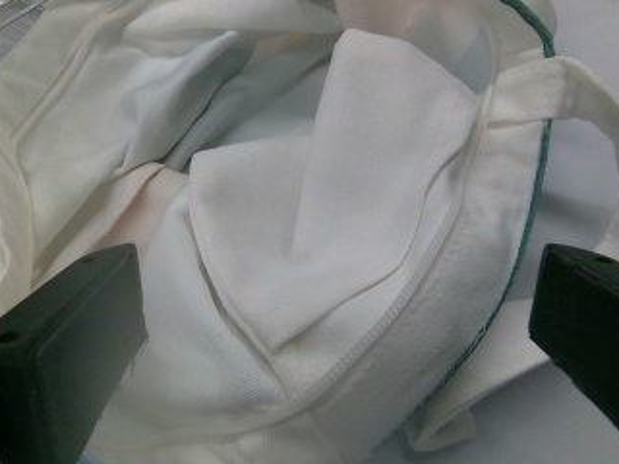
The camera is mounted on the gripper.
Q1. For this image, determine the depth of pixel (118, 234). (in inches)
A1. 7.6 in

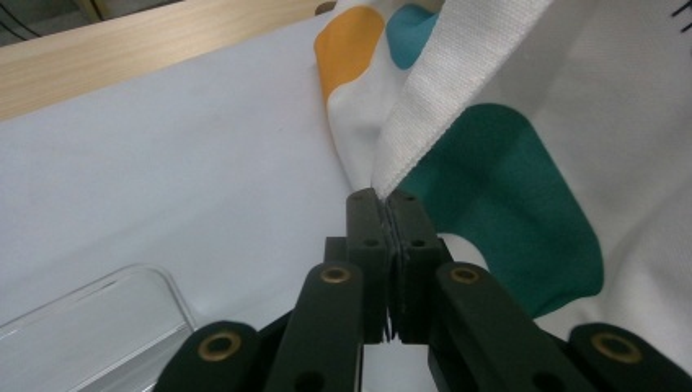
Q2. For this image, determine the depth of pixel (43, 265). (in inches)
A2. 7.1 in

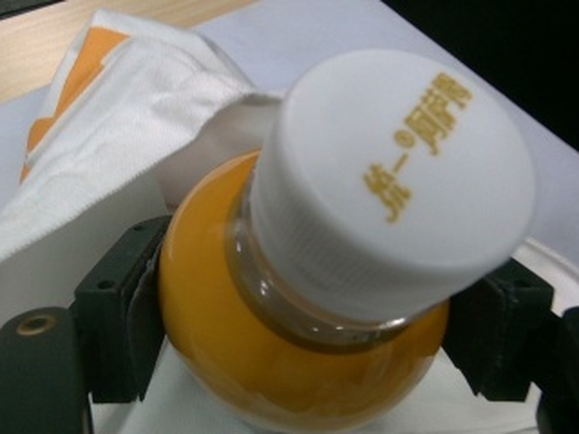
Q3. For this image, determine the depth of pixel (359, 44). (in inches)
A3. 13.1 in

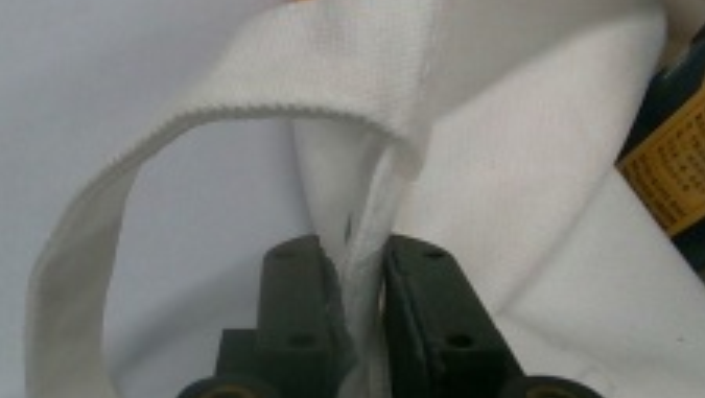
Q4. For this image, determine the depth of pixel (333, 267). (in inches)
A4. 4.1 in

